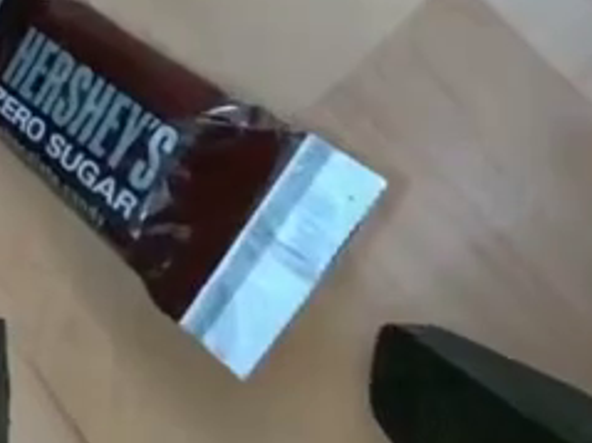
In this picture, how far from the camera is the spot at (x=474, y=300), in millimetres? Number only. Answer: 109
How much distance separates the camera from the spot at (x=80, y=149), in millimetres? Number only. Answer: 118
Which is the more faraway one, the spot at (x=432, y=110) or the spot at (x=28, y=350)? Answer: spot at (x=28, y=350)
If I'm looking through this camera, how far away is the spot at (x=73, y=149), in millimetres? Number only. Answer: 118
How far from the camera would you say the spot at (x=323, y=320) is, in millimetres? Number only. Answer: 116
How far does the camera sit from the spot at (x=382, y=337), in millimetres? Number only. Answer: 113
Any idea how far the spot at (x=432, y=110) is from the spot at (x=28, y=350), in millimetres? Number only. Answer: 75
